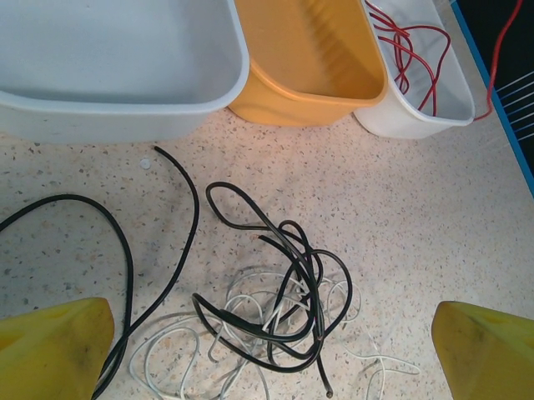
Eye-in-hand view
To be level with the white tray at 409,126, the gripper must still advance 274 mm.
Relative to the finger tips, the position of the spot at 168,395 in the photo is lower.
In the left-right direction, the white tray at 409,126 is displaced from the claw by 144 mm right.
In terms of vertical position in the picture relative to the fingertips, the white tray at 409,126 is further up.
